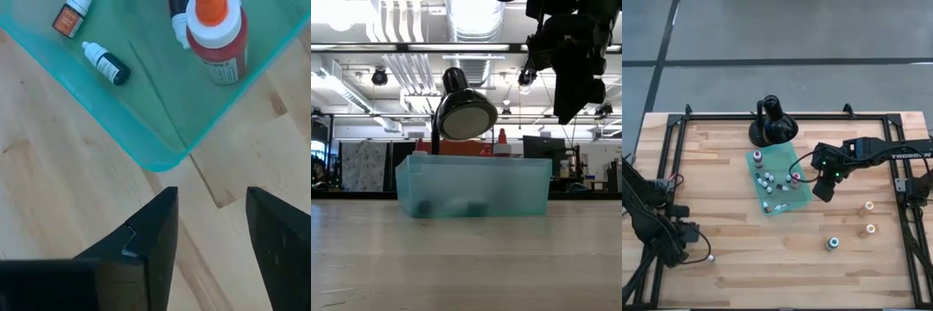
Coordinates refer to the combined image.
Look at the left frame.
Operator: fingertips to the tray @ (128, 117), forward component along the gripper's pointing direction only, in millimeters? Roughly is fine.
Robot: ~148 millimetres
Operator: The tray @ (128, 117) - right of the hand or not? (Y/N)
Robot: N
